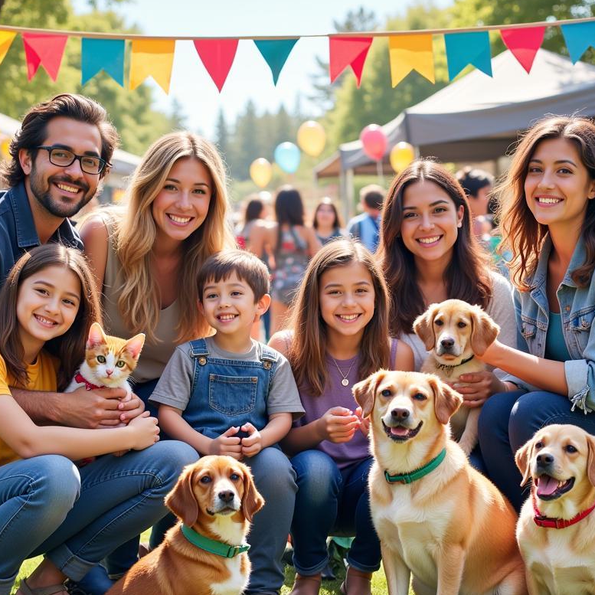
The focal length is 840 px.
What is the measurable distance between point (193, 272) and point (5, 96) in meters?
24.5

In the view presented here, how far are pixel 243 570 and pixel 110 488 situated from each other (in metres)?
0.75

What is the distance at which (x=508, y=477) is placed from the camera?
13.6 ft

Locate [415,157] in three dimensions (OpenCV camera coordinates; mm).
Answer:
(2168, -2572, 15562)

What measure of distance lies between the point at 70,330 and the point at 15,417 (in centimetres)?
68

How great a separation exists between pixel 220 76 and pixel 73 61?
92.9 feet

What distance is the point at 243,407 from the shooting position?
4.35m

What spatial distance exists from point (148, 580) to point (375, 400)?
1.24m

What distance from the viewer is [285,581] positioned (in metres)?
4.71

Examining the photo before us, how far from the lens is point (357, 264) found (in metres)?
4.61

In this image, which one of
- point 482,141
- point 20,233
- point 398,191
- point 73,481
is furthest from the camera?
point 482,141

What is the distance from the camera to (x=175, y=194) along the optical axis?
4702 mm

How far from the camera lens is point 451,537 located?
3552 mm

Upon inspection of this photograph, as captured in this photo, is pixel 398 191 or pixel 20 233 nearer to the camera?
pixel 20 233

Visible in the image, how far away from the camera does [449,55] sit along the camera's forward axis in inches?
284

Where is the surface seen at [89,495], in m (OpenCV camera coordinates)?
(-0.95, 0.90, 3.79)

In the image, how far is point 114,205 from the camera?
5.15m

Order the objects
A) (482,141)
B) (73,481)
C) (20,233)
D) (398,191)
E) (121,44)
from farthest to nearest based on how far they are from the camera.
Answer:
(482,141)
(121,44)
(398,191)
(20,233)
(73,481)

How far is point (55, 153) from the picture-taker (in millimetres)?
4277

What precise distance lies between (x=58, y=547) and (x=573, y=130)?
10.5 ft

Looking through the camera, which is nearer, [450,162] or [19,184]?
[19,184]

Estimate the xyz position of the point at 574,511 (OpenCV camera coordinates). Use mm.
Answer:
(1128, 873, 3386)

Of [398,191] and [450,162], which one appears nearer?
[398,191]
